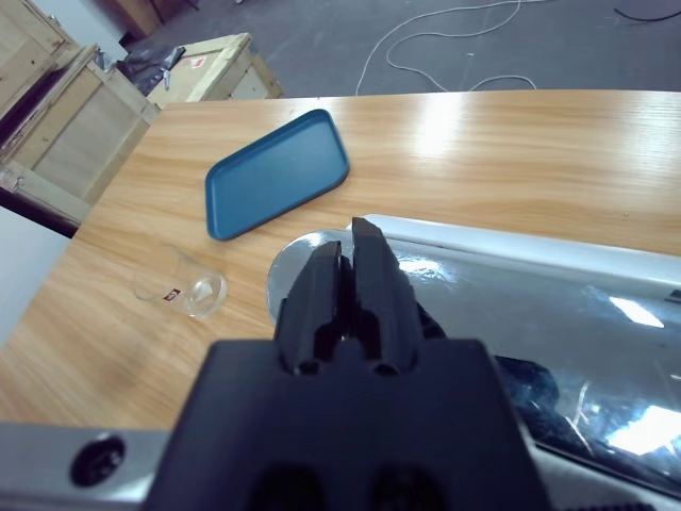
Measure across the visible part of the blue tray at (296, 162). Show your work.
Real size ≈ 23.1 cm
Opposite edges: (206, 207), (339, 140)
Size in the image = √((339 - 206)² + (207 - 140)²) = 149 px
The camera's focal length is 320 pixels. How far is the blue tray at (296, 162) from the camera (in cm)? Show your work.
Depth = focal length · real size / size in the image = 320 · 23.1 / 149 = 49.6 cm
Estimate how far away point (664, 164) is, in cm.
29.0
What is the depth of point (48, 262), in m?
0.69
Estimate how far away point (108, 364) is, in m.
0.44
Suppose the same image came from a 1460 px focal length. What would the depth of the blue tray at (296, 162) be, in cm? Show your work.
Depth = focal length · real size / size in the image = 1460 · 23.1 / 149 = 226.3 cm
